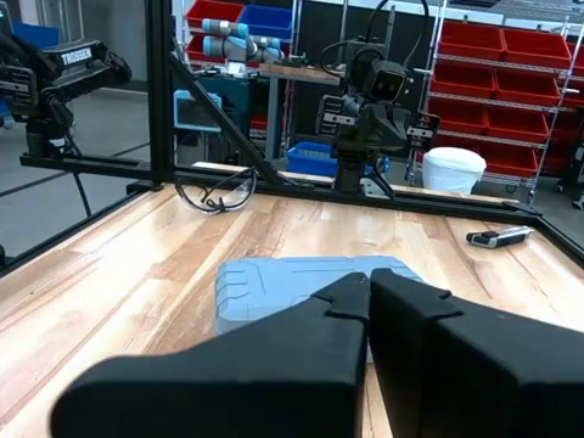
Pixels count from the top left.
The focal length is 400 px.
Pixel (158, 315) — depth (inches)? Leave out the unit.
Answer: 15.0
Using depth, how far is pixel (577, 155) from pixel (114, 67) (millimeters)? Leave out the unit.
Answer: 4027
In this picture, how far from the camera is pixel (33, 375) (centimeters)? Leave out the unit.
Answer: 30.7
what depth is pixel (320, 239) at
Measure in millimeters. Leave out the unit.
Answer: 584
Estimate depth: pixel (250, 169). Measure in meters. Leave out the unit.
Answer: 0.777
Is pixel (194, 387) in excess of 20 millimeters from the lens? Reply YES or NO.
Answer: YES
